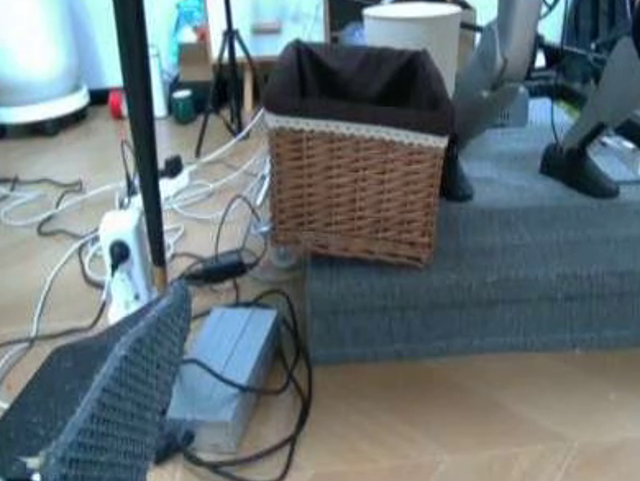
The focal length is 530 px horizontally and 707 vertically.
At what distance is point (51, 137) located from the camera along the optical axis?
2.206 meters

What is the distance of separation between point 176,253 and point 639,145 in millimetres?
1220

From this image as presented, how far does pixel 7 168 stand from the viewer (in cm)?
194.5

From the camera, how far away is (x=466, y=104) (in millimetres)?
1031

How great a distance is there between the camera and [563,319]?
88.8cm

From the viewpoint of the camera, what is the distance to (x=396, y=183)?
2.913ft

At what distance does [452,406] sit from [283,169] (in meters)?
0.402

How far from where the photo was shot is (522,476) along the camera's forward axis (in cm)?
69.7

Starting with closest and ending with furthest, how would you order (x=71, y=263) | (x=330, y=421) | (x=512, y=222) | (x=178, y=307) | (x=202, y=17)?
(x=178, y=307)
(x=330, y=421)
(x=512, y=222)
(x=71, y=263)
(x=202, y=17)

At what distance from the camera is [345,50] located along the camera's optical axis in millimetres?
1212

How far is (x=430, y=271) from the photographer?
91.4cm

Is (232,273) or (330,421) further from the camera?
(232,273)

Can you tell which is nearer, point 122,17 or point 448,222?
point 122,17

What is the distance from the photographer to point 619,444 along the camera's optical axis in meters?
0.722

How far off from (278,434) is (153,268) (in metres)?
0.410

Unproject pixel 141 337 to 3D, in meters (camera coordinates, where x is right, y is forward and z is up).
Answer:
(-0.032, 0.098, -0.013)

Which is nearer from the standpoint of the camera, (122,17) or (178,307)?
(178,307)

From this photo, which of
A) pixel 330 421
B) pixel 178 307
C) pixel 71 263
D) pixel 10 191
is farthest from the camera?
pixel 10 191

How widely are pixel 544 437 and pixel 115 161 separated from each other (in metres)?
1.607

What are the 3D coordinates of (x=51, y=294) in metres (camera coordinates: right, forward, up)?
(-0.589, 1.210, -0.091)

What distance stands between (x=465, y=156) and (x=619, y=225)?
1.426ft

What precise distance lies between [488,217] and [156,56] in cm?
170.4

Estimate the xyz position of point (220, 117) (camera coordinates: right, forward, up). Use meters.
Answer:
(-0.406, 2.279, 0.384)
